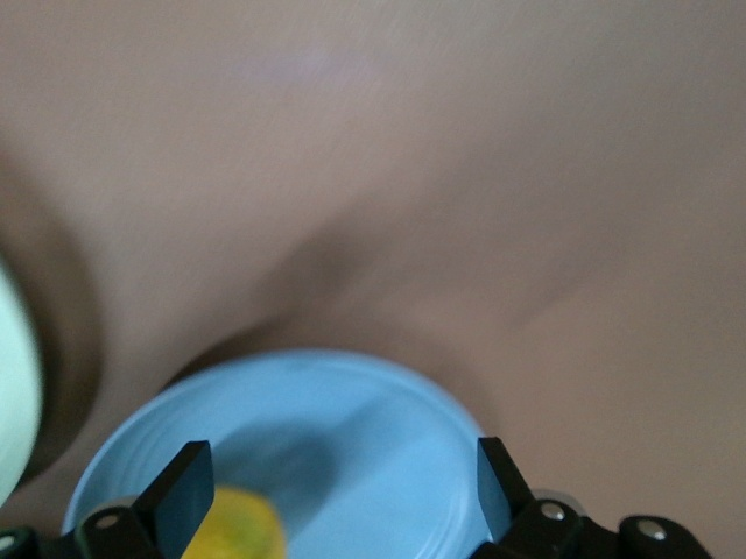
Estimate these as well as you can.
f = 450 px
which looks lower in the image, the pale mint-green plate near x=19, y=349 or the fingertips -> the fingertips
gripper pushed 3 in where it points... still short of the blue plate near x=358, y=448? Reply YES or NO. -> NO
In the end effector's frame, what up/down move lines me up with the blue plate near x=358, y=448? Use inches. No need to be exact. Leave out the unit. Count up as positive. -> -1
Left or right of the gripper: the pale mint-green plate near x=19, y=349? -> left
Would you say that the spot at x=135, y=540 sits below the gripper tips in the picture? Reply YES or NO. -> YES
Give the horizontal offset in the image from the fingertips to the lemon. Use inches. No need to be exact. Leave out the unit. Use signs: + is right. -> -2
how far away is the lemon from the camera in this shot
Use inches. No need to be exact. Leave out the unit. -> 8
